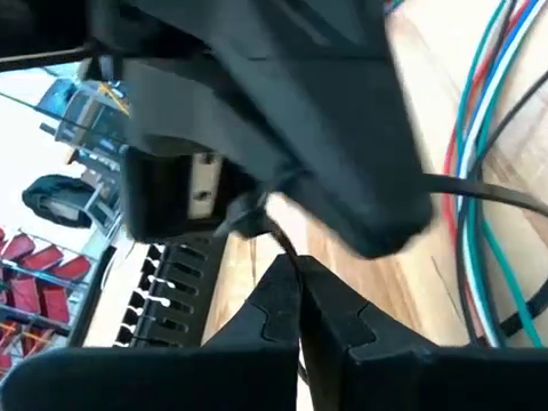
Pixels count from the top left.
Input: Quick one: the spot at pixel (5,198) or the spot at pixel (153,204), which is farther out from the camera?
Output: spot at pixel (5,198)
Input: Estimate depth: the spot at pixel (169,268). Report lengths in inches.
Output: 10.8
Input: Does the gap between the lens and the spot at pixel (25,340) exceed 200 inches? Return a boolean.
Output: False
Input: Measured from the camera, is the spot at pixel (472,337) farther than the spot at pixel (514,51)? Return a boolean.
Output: False
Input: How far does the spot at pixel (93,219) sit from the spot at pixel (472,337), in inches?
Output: 141.1
